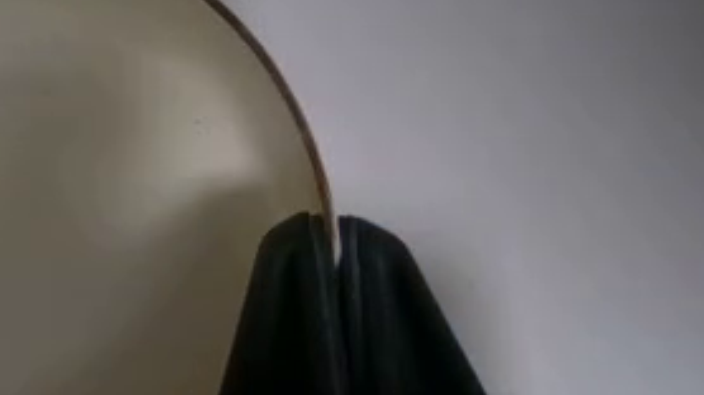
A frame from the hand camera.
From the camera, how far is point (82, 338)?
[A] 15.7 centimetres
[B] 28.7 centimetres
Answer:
A
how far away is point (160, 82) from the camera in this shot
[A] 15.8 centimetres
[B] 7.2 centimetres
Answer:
A
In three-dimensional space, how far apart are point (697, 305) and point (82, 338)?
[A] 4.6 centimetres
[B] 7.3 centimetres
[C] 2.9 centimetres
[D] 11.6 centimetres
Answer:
D
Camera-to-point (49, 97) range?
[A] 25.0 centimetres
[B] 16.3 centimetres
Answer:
B
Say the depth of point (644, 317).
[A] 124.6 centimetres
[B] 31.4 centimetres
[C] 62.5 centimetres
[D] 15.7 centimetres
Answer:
D
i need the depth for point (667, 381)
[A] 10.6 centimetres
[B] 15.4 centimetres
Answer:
B
